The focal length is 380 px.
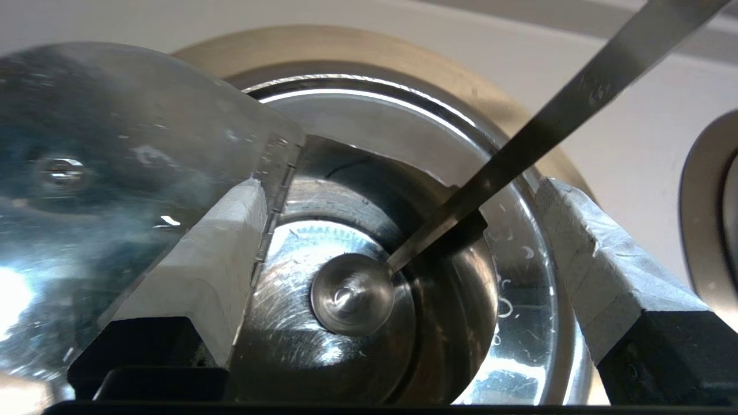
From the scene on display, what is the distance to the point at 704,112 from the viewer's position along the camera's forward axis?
0.961ft

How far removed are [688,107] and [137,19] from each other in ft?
1.295

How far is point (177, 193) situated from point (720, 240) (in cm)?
32.1

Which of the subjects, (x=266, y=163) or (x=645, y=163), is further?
(x=645, y=163)

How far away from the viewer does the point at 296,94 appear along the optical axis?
0.211m

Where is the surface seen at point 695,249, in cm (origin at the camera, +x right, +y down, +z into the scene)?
(20.6, 2.3, 23.6)

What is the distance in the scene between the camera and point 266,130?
189 millimetres

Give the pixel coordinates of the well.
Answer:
(369, 276)

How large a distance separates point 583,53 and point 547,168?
13.2 cm

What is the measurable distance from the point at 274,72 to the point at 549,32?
22.1cm

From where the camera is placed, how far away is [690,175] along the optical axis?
261mm

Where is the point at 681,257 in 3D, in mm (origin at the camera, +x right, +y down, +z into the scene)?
(195, 28, 234)

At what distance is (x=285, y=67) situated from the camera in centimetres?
21.6

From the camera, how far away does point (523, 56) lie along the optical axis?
0.280 m

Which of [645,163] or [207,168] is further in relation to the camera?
[645,163]

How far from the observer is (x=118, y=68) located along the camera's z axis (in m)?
0.160

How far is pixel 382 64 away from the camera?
0.760ft
